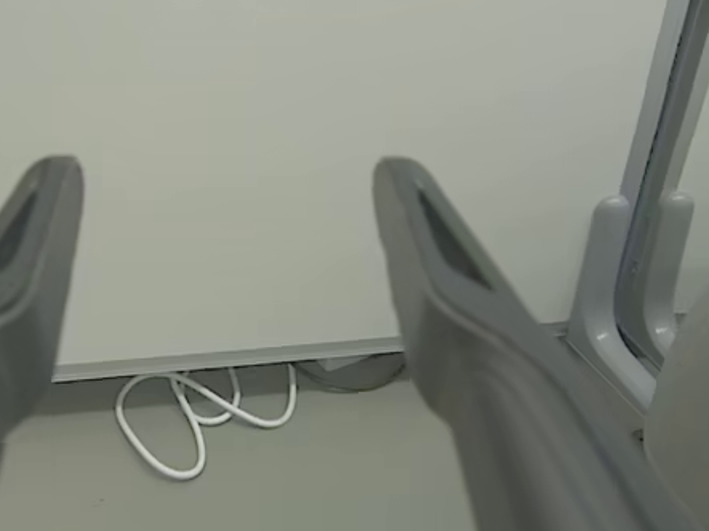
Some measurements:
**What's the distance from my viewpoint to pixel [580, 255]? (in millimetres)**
922 mm

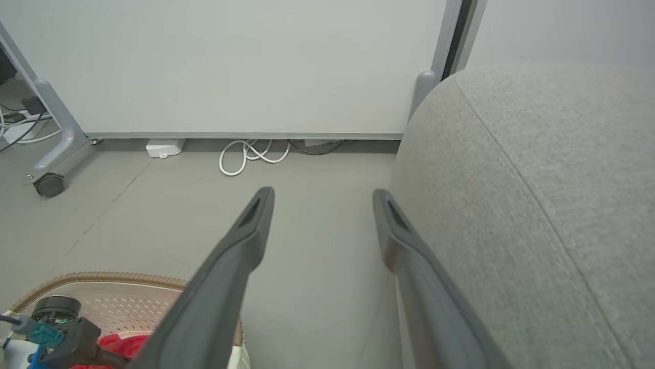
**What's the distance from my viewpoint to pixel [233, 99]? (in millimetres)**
614 mm

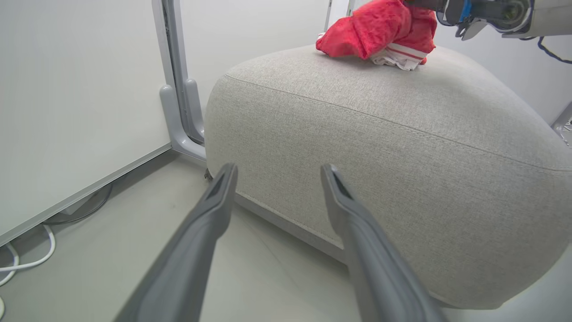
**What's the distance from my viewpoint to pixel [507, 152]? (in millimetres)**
223 mm

